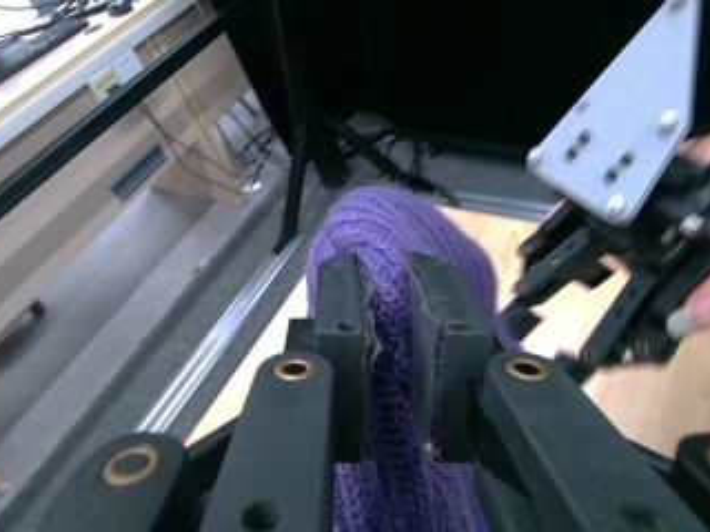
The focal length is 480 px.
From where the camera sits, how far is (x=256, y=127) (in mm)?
2129

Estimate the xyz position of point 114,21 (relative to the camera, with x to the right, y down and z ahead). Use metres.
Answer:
(-0.677, -0.689, 1.314)

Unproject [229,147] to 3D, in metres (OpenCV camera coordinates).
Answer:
(-0.549, -0.518, 2.078)

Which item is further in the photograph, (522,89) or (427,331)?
(522,89)

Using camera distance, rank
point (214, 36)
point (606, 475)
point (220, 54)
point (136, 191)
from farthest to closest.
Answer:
point (220, 54) → point (136, 191) → point (214, 36) → point (606, 475)

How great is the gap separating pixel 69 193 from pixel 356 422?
4.689 ft

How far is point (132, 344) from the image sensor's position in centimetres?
146.2

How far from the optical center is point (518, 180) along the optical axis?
1.557m

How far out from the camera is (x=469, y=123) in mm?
1558

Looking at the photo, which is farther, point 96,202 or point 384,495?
point 96,202

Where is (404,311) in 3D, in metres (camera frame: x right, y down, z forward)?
(0.010, 0.010, 0.102)

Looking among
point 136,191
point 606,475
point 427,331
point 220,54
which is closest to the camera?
point 606,475

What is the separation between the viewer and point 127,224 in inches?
74.44

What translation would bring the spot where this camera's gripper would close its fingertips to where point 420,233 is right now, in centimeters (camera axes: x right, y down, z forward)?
(1.3, -1.6, 1.4)

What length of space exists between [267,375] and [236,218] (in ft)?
5.710

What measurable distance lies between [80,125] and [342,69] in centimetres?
98.0

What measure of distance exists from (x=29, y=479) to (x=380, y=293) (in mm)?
1540

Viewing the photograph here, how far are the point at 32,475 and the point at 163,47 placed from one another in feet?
4.086

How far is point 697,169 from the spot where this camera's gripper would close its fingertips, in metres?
0.154

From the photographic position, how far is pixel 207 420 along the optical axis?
1.814 feet

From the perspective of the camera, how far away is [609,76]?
197 millimetres

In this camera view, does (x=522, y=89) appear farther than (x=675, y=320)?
Yes

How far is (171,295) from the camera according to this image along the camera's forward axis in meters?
1.559

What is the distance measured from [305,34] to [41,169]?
859 millimetres

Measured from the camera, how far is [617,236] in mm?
232

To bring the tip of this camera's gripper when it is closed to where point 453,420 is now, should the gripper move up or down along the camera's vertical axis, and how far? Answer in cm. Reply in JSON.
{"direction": "down", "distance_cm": 1.8}

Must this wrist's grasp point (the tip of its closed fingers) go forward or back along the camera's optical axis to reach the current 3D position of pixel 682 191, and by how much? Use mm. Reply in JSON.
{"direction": "forward", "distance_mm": 81}
